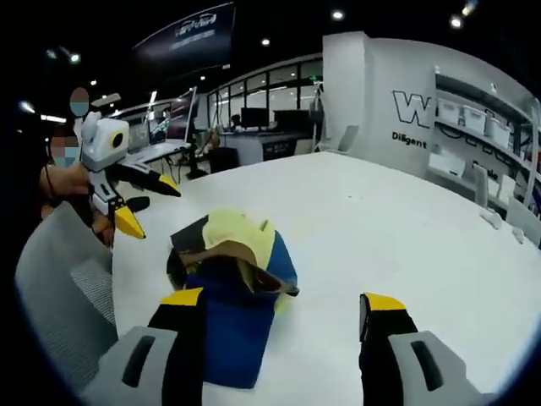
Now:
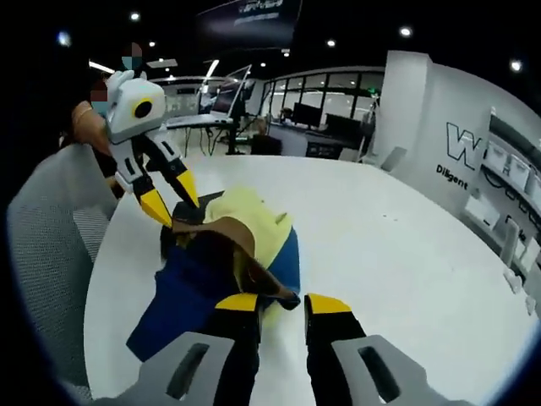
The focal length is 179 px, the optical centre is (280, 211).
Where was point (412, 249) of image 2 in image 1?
[382, 219]
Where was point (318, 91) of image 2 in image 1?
[261, 91]
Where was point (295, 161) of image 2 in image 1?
[257, 167]
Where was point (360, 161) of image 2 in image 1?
[316, 149]
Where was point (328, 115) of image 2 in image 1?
[275, 112]
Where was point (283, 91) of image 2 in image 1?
[227, 99]
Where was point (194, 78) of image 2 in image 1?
[139, 107]
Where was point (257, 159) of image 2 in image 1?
[221, 175]
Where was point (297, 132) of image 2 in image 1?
[250, 136]
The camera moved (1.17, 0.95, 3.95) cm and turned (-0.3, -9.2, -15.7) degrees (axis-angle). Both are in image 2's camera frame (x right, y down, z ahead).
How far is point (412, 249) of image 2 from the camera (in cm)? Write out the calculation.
Match in image 1: (382, 219)
Lens distortion: too large to triangulate
Depth by eye ~ 29.0 cm
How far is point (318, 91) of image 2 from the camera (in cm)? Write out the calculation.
Match in image 1: (261, 91)
Lens distortion: too large to triangulate
Depth by eye ~ 373.6 cm
